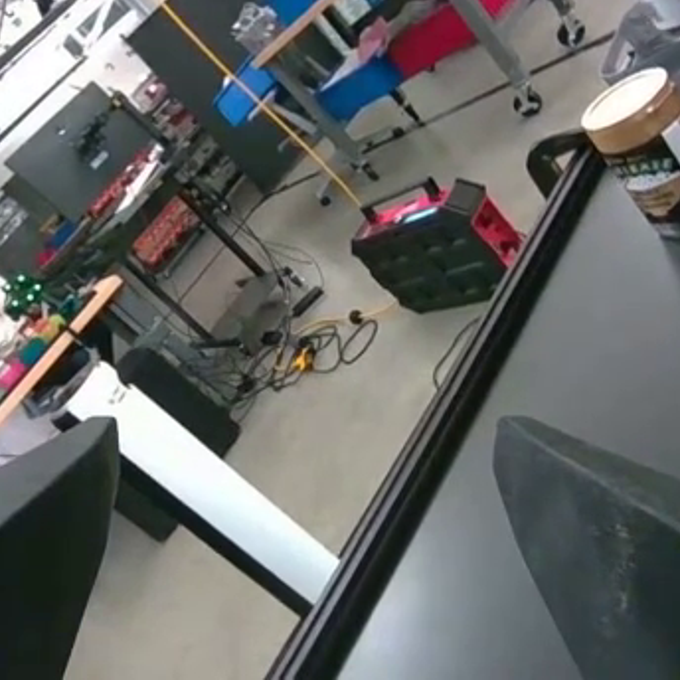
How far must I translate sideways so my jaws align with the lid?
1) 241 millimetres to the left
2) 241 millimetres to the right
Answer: 2
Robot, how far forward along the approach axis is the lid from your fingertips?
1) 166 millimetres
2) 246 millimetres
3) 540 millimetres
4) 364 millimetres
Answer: 4
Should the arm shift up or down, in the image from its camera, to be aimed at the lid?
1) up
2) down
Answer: 1
